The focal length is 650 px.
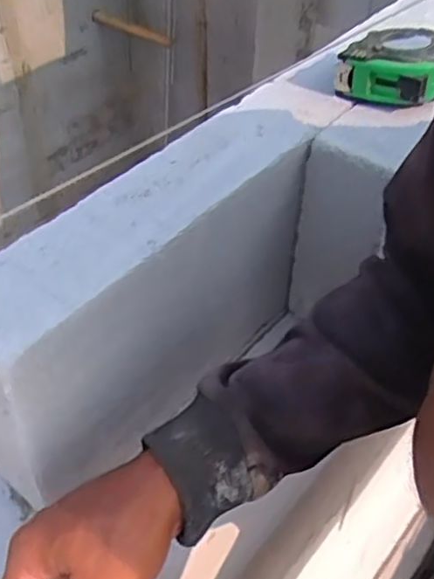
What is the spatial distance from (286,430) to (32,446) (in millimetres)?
157

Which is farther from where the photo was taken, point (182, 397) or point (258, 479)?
point (182, 397)

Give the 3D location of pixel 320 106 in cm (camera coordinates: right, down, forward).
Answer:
(8.5, -15.1, 53.1)

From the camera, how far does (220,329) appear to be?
0.545 meters

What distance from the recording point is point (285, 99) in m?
0.541

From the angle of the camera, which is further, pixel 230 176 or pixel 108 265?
pixel 230 176

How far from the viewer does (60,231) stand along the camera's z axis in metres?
0.414

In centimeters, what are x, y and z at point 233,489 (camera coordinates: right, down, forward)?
(0.9, 10.9, 36.2)

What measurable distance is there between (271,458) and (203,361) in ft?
0.612

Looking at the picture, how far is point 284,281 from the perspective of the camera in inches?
23.68

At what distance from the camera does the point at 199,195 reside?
44.2cm

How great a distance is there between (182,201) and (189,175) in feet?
0.101

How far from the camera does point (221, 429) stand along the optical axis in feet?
1.164

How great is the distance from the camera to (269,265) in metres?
0.562

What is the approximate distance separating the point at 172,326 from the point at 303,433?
0.457 ft

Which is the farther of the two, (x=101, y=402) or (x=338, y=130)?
(x=338, y=130)

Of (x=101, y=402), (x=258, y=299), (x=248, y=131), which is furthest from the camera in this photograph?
(x=258, y=299)

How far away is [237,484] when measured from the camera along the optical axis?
0.362 metres

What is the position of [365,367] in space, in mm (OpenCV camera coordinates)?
(85, 44, 380)

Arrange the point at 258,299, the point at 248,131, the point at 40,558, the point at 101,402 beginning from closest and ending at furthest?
the point at 40,558, the point at 101,402, the point at 248,131, the point at 258,299

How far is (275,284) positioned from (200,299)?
121 millimetres

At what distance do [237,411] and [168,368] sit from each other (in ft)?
0.505

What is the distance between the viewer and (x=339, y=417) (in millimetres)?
388
